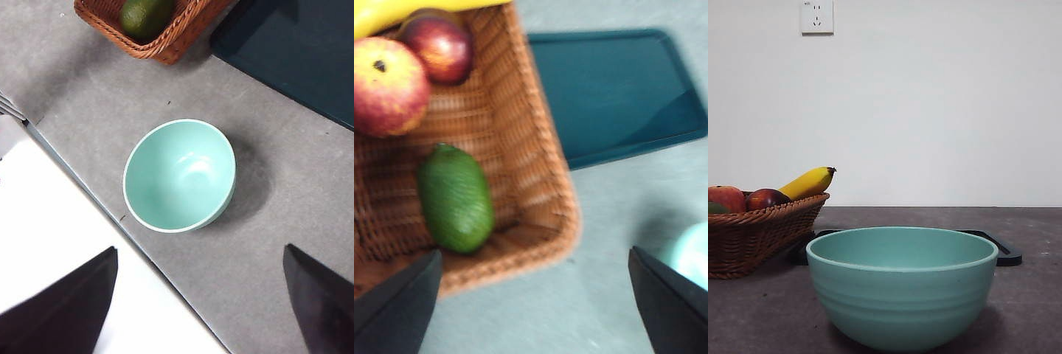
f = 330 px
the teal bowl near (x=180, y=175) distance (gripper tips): 0.268 metres
